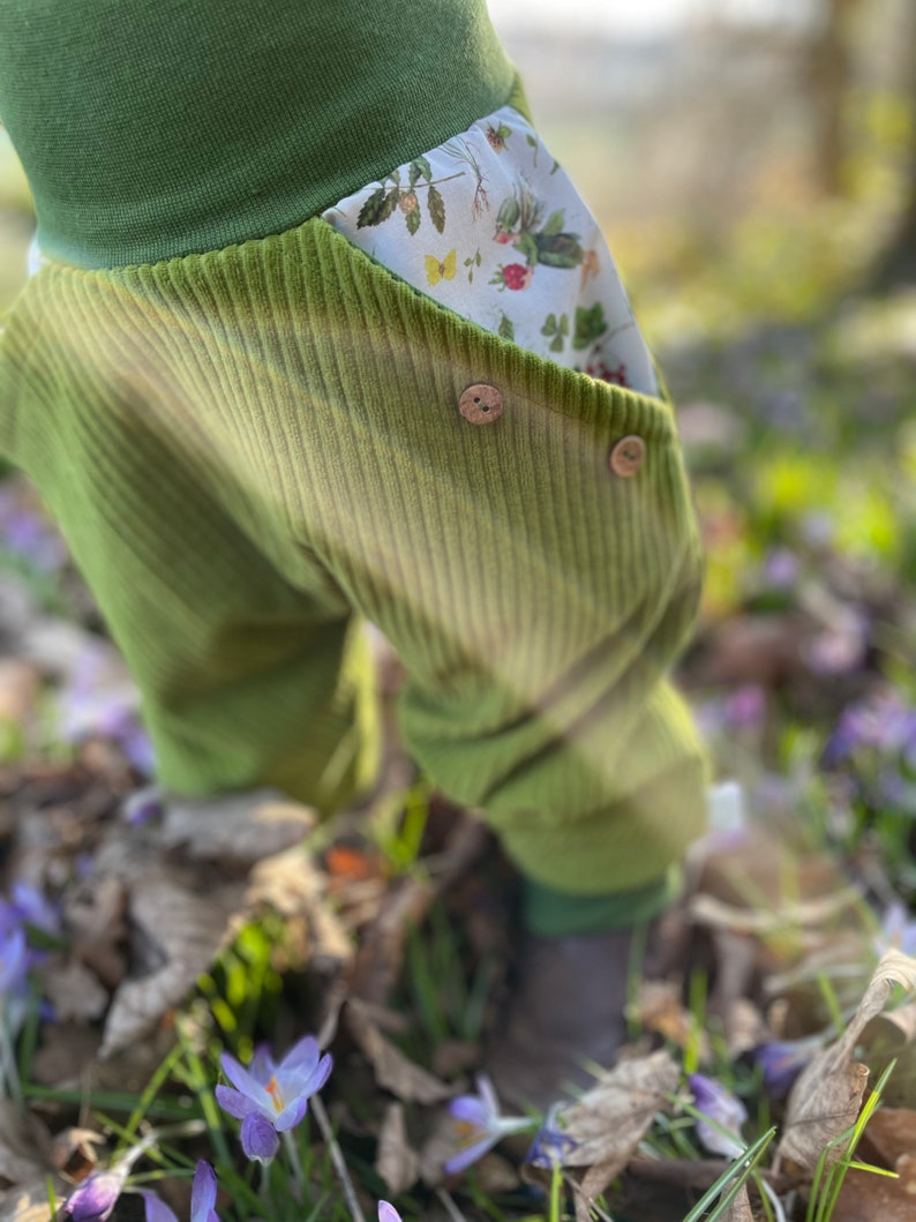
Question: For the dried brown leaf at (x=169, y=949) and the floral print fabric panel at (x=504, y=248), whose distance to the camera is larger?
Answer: The dried brown leaf

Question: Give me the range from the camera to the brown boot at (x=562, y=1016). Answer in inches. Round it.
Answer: 26 inches

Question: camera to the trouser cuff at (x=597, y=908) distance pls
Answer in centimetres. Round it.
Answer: 66 centimetres

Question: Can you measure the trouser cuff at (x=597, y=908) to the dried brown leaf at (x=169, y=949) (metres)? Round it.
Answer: 0.17 metres

